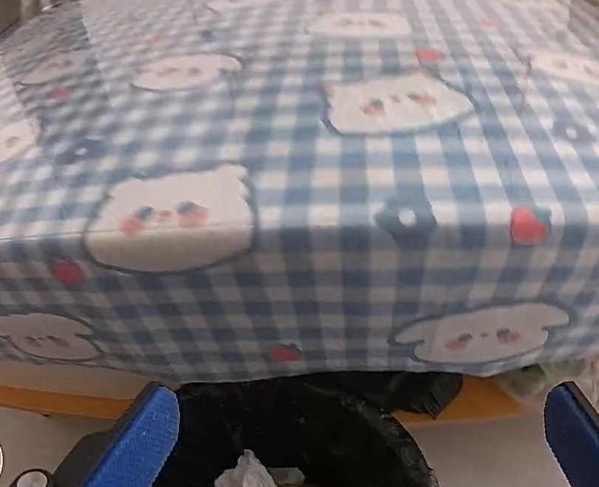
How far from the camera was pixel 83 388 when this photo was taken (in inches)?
19.16

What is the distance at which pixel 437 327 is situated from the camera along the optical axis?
280mm

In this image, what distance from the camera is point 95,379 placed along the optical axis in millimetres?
462

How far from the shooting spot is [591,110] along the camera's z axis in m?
0.277

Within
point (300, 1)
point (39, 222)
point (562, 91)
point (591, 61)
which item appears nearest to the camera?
point (39, 222)

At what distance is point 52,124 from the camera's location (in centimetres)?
34.7

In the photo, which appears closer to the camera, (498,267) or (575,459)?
(575,459)

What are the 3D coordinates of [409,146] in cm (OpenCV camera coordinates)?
(6.4, -5.8, 26.1)

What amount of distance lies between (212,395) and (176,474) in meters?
0.105

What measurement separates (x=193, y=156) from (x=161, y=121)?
0.061 metres

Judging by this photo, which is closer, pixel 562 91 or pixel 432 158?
pixel 432 158

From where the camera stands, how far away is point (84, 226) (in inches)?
9.76

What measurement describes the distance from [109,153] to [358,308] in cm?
19.9

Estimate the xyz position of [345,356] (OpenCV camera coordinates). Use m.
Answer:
(0.032, 0.080, 0.317)

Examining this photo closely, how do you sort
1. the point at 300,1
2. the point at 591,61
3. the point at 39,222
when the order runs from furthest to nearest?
1. the point at 300,1
2. the point at 591,61
3. the point at 39,222

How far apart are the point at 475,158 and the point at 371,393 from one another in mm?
269

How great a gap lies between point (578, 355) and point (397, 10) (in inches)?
14.93

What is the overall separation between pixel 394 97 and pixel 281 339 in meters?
0.183

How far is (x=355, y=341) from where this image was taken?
0.985 ft

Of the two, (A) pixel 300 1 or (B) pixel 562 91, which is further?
(A) pixel 300 1

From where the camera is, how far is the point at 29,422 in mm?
663

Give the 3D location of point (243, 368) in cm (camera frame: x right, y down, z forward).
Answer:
(-4.4, 9.3, 33.5)

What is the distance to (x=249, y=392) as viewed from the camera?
0.387 m
